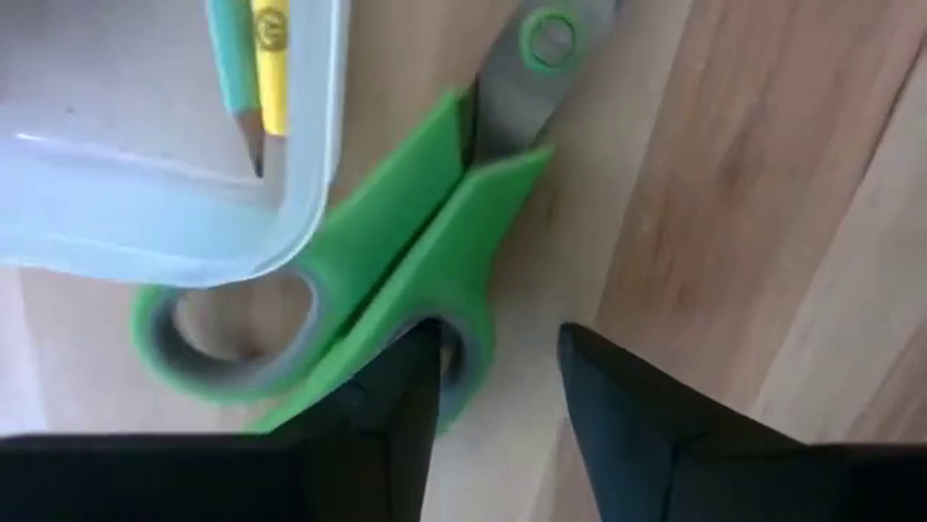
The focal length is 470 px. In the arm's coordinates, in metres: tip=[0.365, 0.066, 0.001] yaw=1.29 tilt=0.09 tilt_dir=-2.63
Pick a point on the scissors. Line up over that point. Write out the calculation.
Scissors: at (391, 268)
Spot straight below the gripper: (509, 346)
Gap right in the image: about -0.023 m
Gap up in the image: about 0.023 m
Image right, in the arm's axes = (cos(yaw), sin(yaw)) = (cos(1.29), sin(1.29)) = (0.277, 0.961)
Image up, in the arm's axes = (-sin(yaw), cos(yaw)) = (-0.961, 0.277)
Move = gap right * image right + gap up * image up = -0.023 * (0.277, 0.961) + 0.023 * (-0.961, 0.277) = (-0.028, -0.016) m
Target = tip + move = (0.365, 0.066) + (-0.028, -0.016) = (0.337, 0.050) m
Distance to move = sqrt((-0.028)^2 + (-0.016)^2) = 0.032 m
Lined up before the move (within 0.02 m)? 0.032 >= 0.02, so no
